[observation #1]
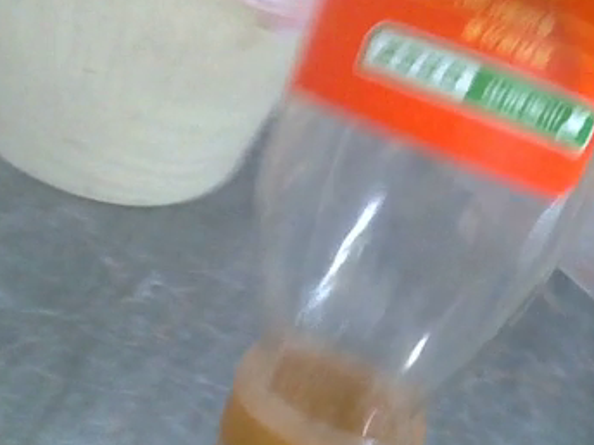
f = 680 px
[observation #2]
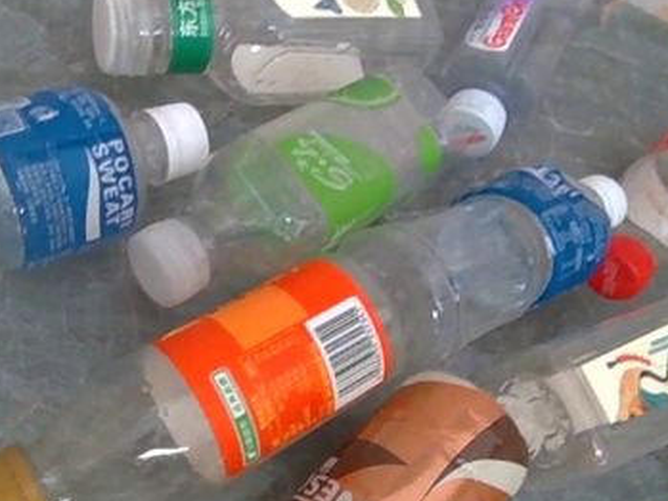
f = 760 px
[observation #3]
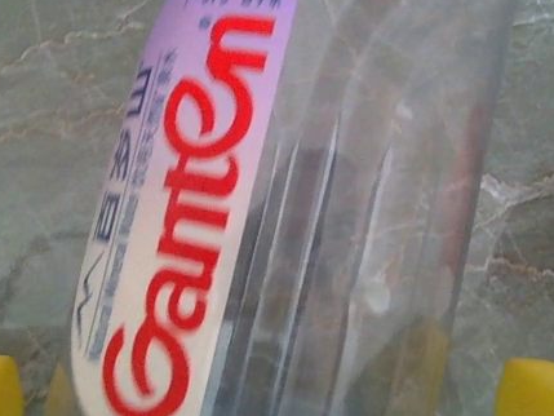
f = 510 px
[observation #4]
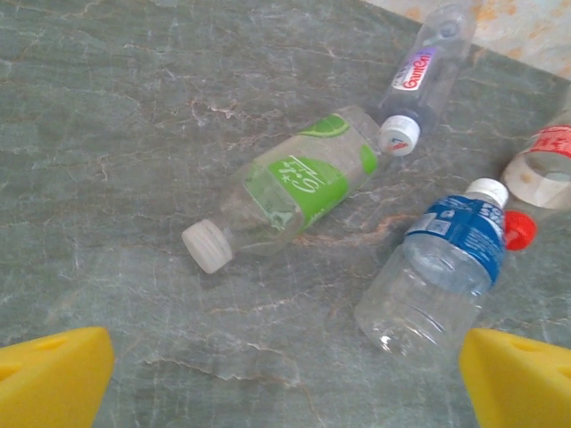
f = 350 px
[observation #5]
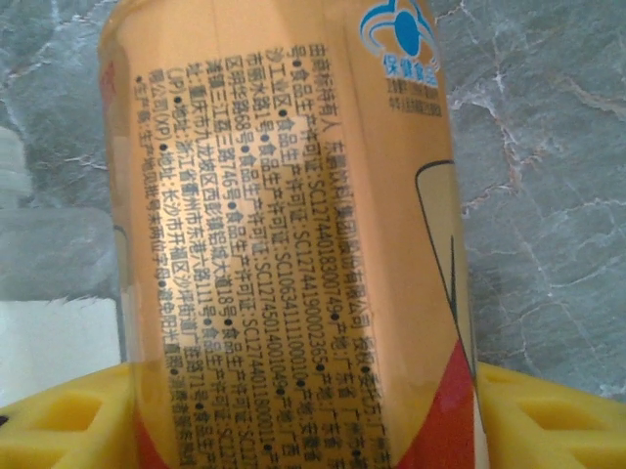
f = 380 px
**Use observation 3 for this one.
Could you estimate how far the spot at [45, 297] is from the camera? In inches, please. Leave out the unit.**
4.0

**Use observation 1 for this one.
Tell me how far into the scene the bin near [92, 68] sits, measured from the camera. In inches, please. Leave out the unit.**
14.5

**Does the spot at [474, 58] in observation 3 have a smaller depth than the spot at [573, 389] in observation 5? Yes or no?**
No

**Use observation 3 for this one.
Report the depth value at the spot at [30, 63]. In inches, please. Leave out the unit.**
4.0

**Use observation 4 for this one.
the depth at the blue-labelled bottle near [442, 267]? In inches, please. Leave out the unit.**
8.9

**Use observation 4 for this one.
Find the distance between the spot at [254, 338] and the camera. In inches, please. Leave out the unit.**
9.3

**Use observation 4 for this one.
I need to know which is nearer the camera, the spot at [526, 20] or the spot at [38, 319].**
spot at [38, 319]

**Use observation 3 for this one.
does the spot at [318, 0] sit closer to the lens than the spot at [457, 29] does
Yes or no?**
Yes

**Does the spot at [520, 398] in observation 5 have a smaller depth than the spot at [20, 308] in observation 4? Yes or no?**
Yes

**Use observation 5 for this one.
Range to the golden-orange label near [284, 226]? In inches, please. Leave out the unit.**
2.3

